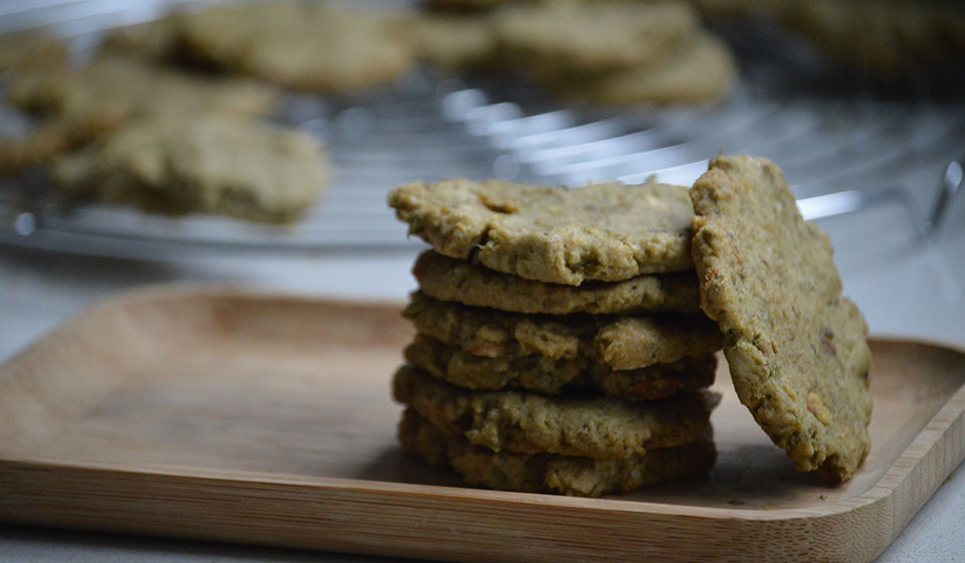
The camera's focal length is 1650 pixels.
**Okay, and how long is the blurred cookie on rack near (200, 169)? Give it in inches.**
around 3.2 inches

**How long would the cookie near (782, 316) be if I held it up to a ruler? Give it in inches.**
Approximately 2.6 inches.

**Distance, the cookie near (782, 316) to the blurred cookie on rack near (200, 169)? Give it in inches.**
I get 8.5 inches.

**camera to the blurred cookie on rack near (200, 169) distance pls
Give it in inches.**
18.7 inches from the camera.

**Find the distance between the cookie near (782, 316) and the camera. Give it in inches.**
I'd estimate 12.3 inches.

